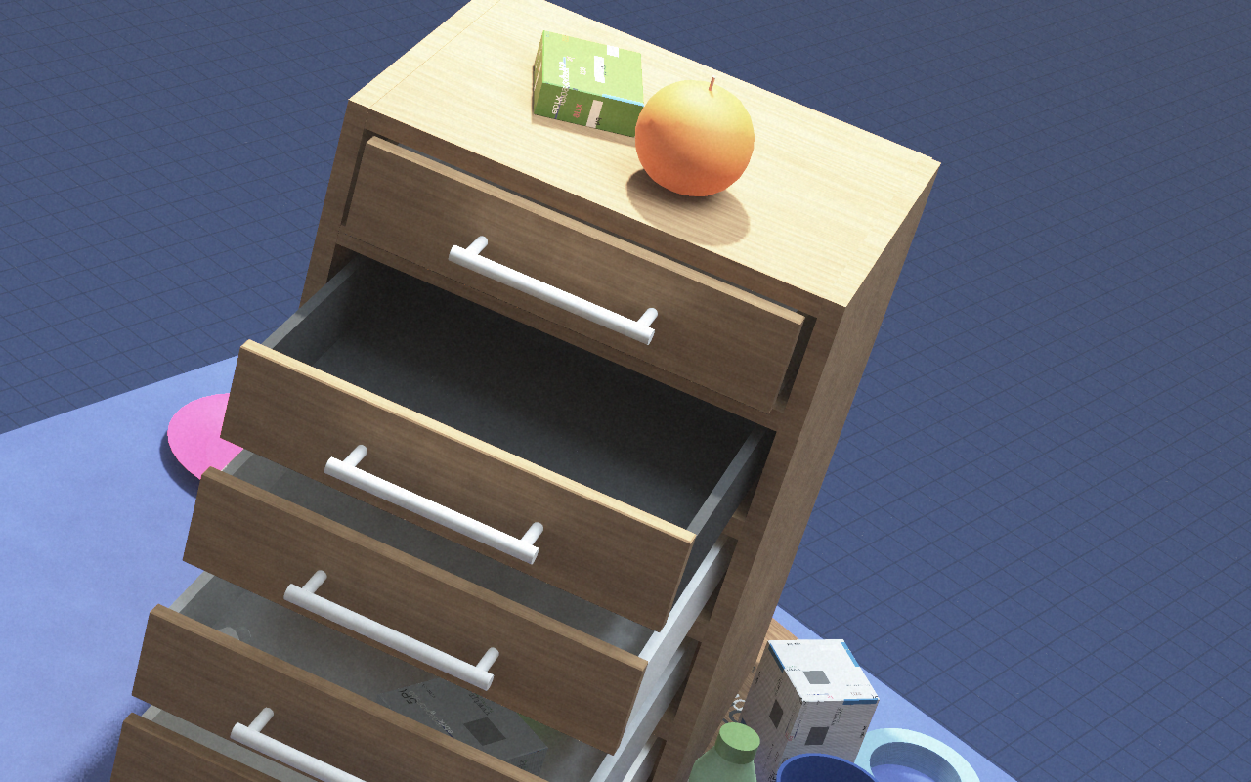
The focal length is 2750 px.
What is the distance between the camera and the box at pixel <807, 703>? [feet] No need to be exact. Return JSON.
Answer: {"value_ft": 7}
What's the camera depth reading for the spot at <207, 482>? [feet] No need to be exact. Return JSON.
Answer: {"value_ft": 6}
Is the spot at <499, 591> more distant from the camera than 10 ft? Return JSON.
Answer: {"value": false}
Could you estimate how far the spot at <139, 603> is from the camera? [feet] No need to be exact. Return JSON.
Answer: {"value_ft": 7}
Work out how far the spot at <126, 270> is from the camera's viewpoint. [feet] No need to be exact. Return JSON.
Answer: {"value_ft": 14}
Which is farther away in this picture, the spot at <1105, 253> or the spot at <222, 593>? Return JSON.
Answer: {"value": "spot at <1105, 253>"}
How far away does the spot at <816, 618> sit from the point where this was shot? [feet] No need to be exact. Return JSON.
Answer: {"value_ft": 13}
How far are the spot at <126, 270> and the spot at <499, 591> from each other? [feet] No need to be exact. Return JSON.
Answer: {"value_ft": 8}
